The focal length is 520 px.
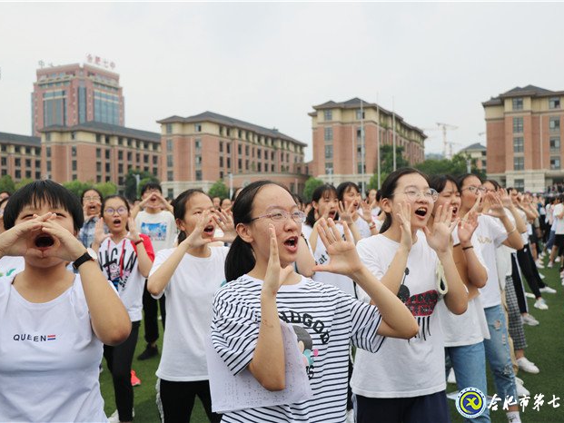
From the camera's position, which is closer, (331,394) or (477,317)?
(331,394)

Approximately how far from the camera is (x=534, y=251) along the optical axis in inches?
575

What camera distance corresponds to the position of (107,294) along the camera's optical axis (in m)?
2.12

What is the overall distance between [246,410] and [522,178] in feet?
229

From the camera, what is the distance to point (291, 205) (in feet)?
6.97

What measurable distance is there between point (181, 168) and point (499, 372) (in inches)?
3022

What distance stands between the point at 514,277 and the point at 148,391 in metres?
4.43

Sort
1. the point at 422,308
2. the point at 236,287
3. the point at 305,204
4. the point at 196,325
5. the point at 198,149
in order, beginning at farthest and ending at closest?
1. the point at 198,149
2. the point at 305,204
3. the point at 196,325
4. the point at 422,308
5. the point at 236,287

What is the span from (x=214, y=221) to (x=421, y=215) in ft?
4.63

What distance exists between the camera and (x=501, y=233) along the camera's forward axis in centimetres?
453

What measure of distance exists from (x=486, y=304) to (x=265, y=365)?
3009mm

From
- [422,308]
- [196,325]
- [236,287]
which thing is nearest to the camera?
[236,287]

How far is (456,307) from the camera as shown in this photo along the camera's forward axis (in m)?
2.98

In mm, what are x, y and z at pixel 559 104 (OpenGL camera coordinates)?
(33743, 12958, -63677)

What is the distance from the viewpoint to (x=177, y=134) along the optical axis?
77.9m

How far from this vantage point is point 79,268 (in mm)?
2111

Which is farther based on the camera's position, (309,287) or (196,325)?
(196,325)

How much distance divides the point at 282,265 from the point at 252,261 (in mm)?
320

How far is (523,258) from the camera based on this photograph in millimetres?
8712

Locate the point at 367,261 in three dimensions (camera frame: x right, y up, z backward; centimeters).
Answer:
(48, -28, -293)

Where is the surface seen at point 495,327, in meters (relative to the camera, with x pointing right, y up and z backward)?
(1.69, -0.92, -4.16)

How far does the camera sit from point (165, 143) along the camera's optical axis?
3102 inches

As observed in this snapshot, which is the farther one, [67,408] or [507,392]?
[507,392]
